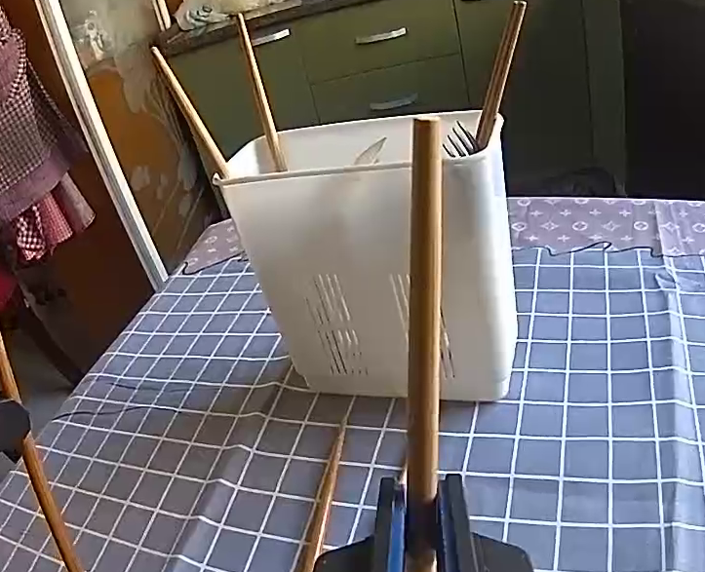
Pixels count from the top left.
Along the viewing direction, how far away is the spot at (x=282, y=569) in inches? Tell me briefly. Looks like 11.2 in.
Which one is more distant from the lens: the spot at (x=67, y=250) or the spot at (x=578, y=343)? Answer in a sentence. The spot at (x=67, y=250) is the farther one.
How far back from the lens is the spot at (x=99, y=433) in inches? Tell me briefly. 16.2 in or so.
What's the range from the camera to the spot at (x=497, y=10) in inches? Answer in a sentence. I'd say 64.5 in.
Estimate the camera's range to the spot at (x=379, y=569). Give it in inches. Tell me briefly. 3.5 in or so.
Could you check if the spot at (x=459, y=32) is closer to the camera than 30 in? Nope
Find the distance between the spot at (x=67, y=250) and the spot at (x=282, y=569). Give it in inches. Tell me briefly. ~54.5 in
